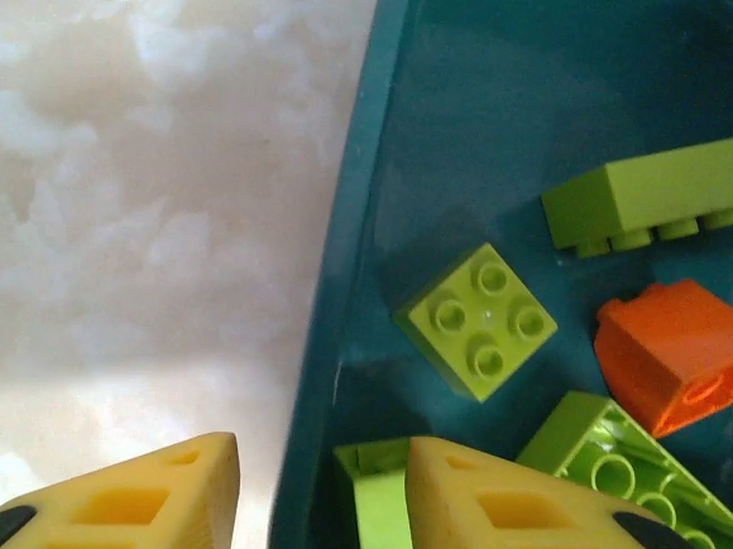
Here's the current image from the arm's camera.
The gap from the gripper tips to the small green brick at (375, 507) is around 1.2 in.
